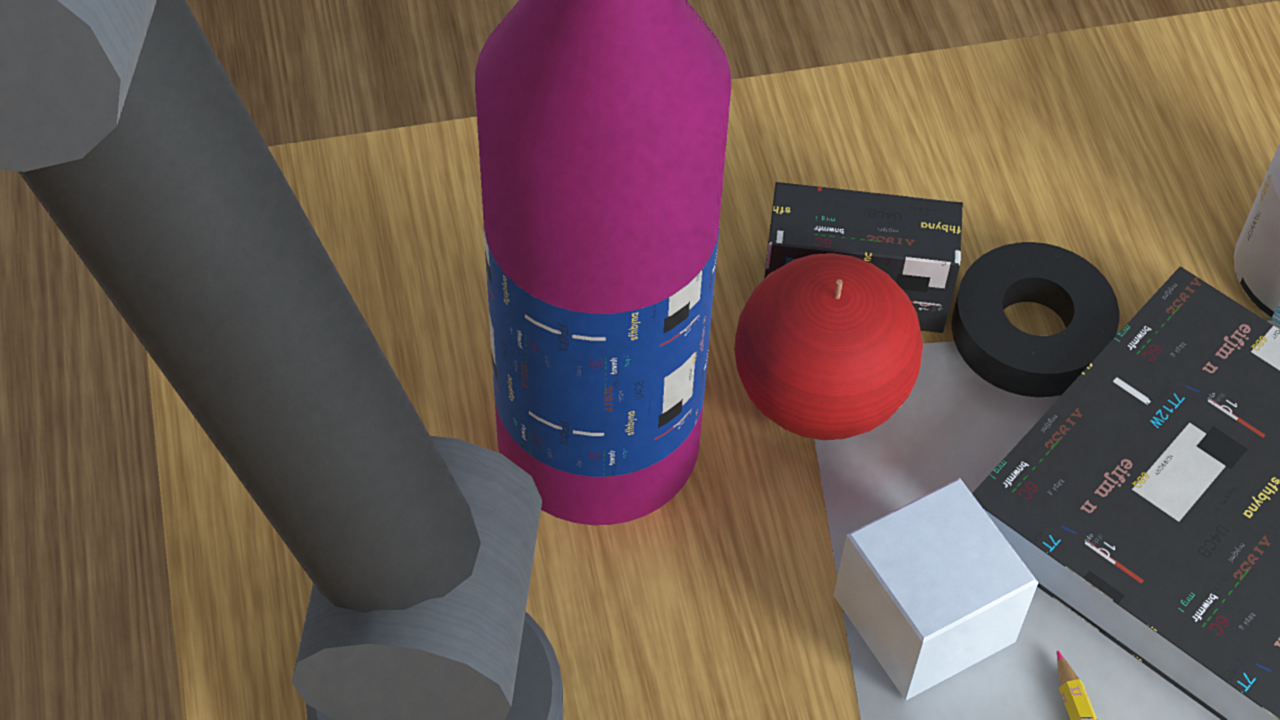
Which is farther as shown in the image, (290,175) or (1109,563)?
(290,175)

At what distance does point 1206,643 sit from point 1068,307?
0.178 m

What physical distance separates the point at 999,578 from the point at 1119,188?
0.261 metres

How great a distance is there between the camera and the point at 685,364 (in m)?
0.812

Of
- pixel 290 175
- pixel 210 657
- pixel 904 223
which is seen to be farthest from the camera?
pixel 290 175

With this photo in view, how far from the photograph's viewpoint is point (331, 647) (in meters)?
0.689

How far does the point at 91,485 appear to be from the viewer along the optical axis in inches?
71.09

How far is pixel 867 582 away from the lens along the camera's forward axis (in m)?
0.826

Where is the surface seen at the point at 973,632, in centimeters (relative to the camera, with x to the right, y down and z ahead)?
(13.1, 10.7, 82.0)

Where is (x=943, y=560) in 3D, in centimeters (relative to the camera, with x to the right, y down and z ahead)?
(11.8, 7.8, 81.8)

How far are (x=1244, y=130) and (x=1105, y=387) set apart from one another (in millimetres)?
196

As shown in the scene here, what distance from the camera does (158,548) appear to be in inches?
69.80

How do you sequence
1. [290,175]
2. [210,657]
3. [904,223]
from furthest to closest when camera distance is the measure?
[290,175]
[904,223]
[210,657]

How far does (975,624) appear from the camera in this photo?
2.671ft

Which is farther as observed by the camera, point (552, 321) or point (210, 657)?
point (210, 657)

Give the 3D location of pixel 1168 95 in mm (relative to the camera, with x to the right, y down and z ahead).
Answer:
(259, -130, 1029)

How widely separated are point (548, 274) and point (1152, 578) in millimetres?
285

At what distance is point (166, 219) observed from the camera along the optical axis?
1.735 ft

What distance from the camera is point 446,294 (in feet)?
3.121

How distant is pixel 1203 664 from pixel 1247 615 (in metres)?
0.030

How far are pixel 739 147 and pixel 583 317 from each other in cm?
26.7

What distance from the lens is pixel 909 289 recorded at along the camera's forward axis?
3.021ft
